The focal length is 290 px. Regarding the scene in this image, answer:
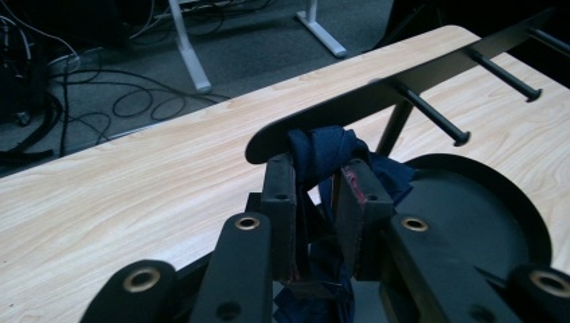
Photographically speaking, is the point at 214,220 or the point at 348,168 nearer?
the point at 348,168

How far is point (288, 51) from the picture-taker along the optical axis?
1.58 metres

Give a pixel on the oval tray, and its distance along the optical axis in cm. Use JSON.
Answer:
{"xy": [511, 202], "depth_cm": 30.9}

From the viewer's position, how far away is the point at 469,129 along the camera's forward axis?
0.39 m

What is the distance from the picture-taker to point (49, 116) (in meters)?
1.25

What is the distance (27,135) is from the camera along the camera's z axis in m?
1.20

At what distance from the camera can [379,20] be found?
1.81 metres

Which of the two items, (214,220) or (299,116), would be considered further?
(214,220)

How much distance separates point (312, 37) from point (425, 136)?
146.7 cm

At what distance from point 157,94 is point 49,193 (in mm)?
1139

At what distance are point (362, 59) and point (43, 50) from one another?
1.62 m

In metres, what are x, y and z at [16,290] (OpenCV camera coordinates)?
(-0.242, 0.117, 0.263)

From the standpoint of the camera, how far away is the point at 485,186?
12.84 inches

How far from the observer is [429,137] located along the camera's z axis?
37.9 centimetres

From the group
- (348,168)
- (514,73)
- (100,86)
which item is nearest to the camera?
(348,168)

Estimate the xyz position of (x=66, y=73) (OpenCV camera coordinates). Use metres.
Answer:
(-1.082, -0.437, 1.437)

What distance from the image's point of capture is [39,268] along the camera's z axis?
274mm

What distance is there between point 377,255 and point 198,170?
0.29 meters

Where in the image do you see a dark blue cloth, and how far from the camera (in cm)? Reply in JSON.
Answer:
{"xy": [320, 158], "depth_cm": 9.8}
